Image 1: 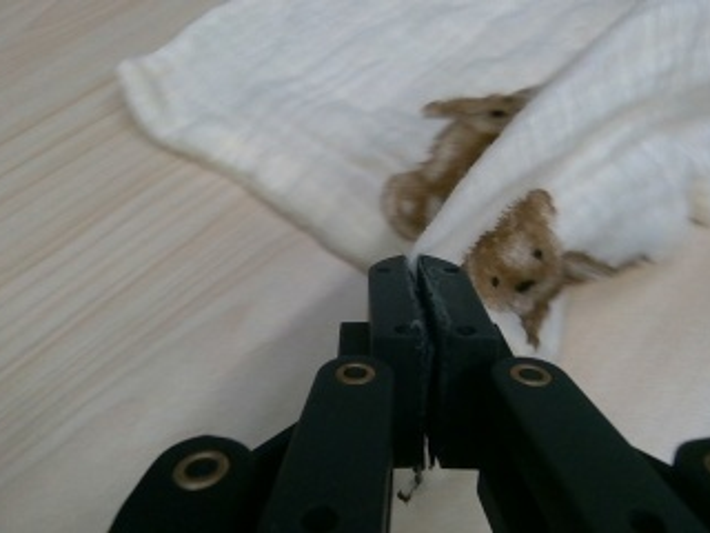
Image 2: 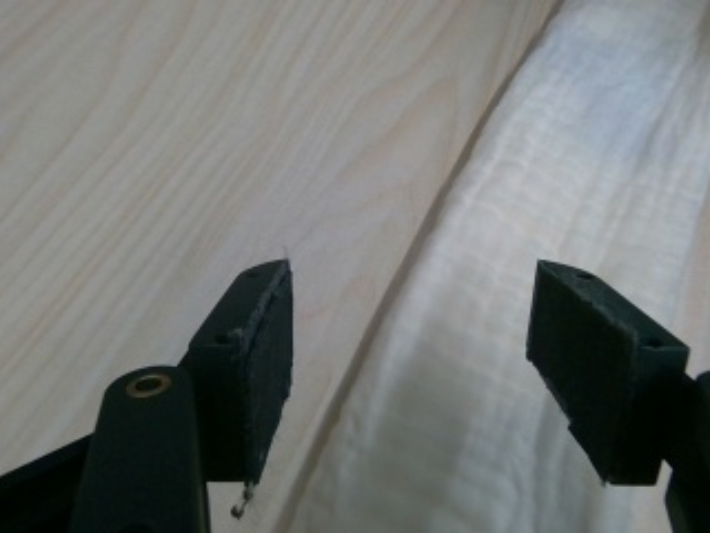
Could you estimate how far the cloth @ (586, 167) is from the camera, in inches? 6.9 inches.
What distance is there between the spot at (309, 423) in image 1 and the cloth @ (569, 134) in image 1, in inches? 4.5 inches.
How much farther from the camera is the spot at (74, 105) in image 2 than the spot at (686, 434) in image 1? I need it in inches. 2.2 inches.
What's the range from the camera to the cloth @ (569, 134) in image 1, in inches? 5.3 inches.
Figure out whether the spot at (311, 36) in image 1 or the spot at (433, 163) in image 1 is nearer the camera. The spot at (433, 163) in image 1.
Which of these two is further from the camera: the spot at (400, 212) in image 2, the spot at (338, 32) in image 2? The spot at (338, 32) in image 2.
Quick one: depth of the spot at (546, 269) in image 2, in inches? 3.7 inches.
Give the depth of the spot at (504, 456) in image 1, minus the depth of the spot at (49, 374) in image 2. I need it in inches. -2.9 inches.
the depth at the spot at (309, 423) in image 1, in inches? 2.4 inches.
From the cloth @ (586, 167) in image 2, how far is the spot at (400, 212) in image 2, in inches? 2.9 inches.
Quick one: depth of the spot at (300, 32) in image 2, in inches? 8.0 inches.
